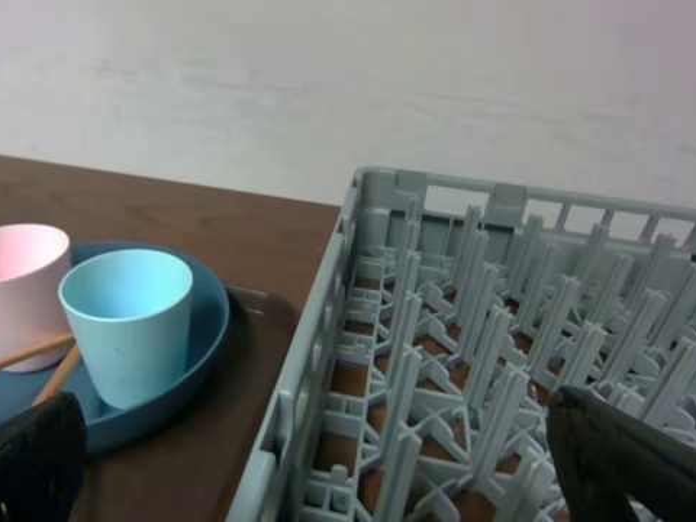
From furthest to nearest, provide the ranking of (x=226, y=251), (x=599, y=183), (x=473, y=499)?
(x=599, y=183)
(x=226, y=251)
(x=473, y=499)

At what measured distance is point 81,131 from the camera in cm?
62.0

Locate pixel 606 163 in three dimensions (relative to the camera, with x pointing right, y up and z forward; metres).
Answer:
(0.284, 0.108, 0.544)

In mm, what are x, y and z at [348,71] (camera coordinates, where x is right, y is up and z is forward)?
(0, 216, 536)

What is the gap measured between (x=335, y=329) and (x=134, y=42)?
1.531 feet

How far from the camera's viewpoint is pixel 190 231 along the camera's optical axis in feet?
1.704

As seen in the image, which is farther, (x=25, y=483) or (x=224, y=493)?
(x=224, y=493)

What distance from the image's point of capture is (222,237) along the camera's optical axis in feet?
1.697

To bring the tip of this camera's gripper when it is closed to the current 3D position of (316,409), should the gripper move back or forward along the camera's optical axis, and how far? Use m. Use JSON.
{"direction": "forward", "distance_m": 0.172}

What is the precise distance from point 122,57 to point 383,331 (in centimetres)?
47.8

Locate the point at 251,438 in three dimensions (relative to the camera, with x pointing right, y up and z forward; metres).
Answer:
(-0.061, -0.112, 0.292)

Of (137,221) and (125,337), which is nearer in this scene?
(125,337)

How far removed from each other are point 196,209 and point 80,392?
30.9 centimetres

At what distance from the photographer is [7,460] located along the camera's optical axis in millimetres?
68

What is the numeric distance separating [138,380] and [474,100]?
448mm

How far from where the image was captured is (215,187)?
0.630 m

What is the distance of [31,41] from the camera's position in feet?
1.871

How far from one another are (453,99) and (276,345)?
0.344 metres

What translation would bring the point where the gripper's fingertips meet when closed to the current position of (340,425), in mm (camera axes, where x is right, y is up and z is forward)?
(3, -68, 199)

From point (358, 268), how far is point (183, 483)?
25.8cm

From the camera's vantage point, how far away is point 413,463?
21.2 cm

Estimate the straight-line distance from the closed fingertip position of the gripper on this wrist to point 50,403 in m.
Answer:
0.048

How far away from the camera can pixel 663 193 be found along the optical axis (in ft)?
1.806

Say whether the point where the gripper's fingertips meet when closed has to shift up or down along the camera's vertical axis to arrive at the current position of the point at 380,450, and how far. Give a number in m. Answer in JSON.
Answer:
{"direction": "down", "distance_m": 0.078}

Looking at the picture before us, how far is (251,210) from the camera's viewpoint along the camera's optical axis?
58.1 cm

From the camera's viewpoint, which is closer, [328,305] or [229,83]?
[328,305]

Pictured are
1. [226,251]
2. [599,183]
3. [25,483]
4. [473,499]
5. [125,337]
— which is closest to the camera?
[25,483]
